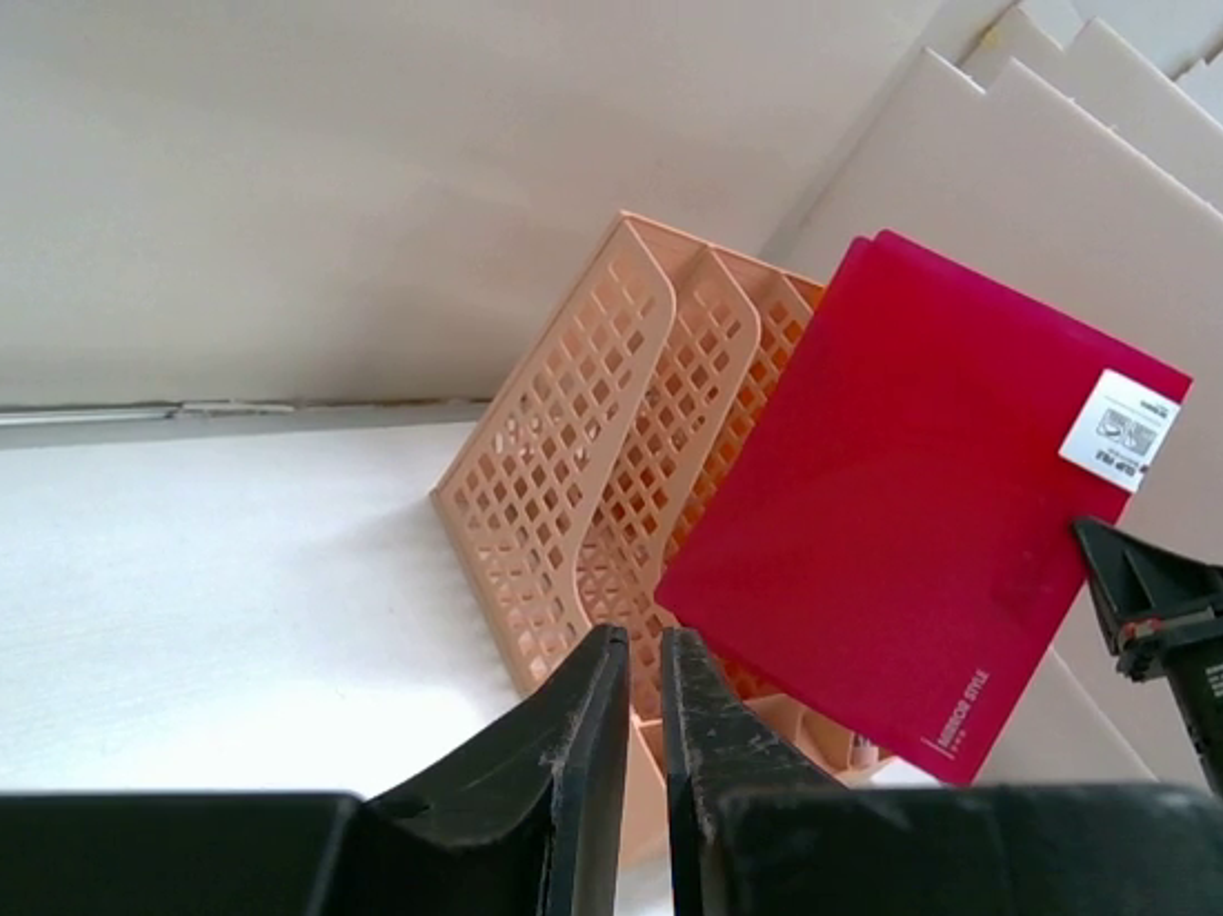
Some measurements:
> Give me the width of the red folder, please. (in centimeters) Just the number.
22.7
